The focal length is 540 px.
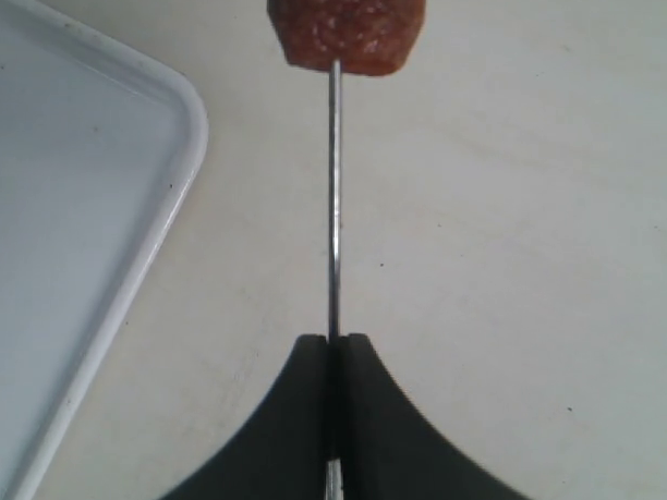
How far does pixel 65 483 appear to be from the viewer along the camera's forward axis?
0.234 meters

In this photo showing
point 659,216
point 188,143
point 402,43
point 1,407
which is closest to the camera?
point 402,43

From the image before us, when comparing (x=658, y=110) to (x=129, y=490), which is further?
(x=129, y=490)

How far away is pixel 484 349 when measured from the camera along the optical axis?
187mm

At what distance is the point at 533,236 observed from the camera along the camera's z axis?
0.182m

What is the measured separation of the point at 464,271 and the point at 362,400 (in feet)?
0.360

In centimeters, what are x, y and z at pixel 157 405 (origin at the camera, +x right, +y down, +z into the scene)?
(-7.2, 6.4, 22.4)

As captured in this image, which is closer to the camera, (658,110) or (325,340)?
(325,340)

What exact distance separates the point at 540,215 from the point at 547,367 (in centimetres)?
5.0

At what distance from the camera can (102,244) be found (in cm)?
23.2

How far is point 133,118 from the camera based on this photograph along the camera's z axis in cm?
22.9

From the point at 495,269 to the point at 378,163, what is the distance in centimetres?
5.6

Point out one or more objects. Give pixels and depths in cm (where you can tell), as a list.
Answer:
- date (348, 27): 9.7 cm
- skewer (335, 202)

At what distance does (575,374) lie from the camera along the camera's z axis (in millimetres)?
178

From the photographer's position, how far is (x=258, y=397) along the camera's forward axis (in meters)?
0.212

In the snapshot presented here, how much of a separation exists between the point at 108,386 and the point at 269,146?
12.1 centimetres

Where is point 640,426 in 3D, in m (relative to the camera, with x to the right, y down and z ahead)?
(0.095, 0.055, 0.172)

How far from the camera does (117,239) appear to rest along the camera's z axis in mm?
230
